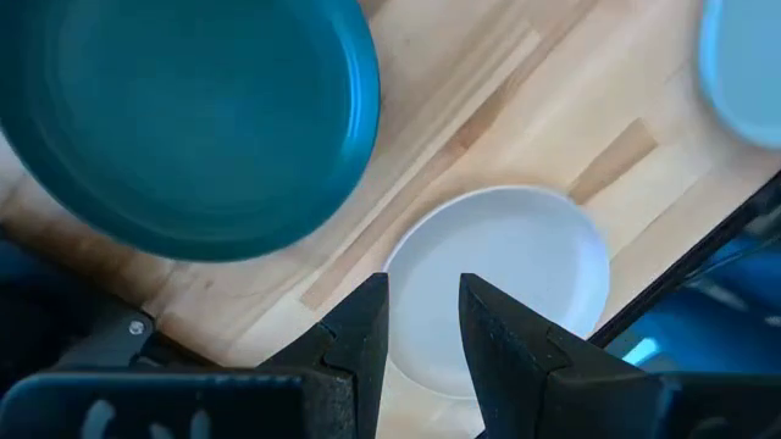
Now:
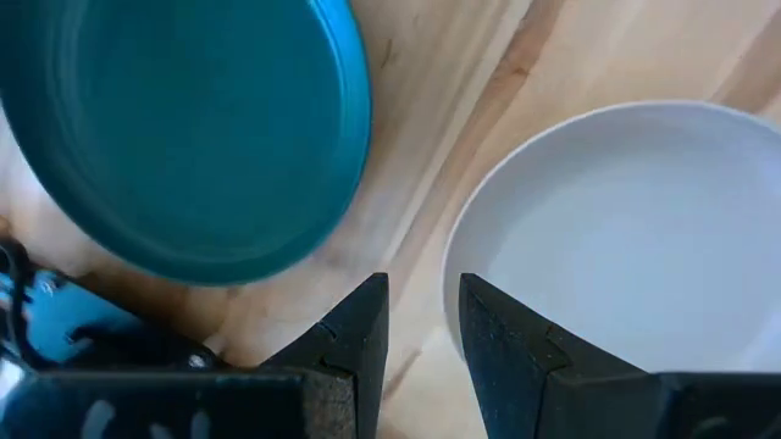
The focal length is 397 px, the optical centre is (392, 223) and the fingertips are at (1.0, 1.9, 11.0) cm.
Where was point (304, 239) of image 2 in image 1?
[284, 235]
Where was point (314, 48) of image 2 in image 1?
[334, 78]
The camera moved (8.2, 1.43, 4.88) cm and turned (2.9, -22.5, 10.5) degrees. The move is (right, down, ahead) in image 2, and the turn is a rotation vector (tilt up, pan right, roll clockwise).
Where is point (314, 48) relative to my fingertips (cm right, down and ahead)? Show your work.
In image 1: (334, 78)
Lens distortion: small
With the camera's turn undone = (334, 78) rotated by (-2.9, 22.5, -10.5) degrees = (467, 98)
Shift in x = 467 - 314 = 153 px
Pixels from centre = 467 - 392 = 75 px
Depth = (focal length * move right - pixels from centre * move ahead) / shift = (397 * 8.2 - 75 * 4.88) / 153 = (3255.4 - 366) / 153 = 2889.4 / 153 = 18.9 cm
Right of the camera = (x - centre x) * depth / focal length = (314 - 392) * 18.9 / 397 = -3.7 cm
Down from the camera = (y - centre y) * depth / focal length = (48 - 223) * 18.9 / 397 = -8.3 cm
Offset = (right, down, depth) - fingertips = (-3.7, -8.3, 18.9) - (1.0, 1.9, 11.0) = (-4.7, -10.2, 7.9) cm
Between the fingers? no
